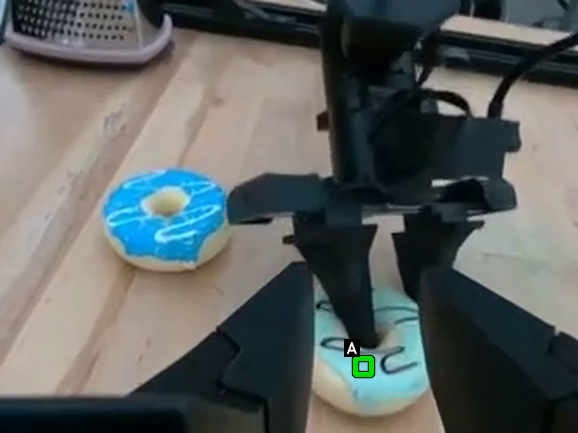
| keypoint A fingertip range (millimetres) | 192 |
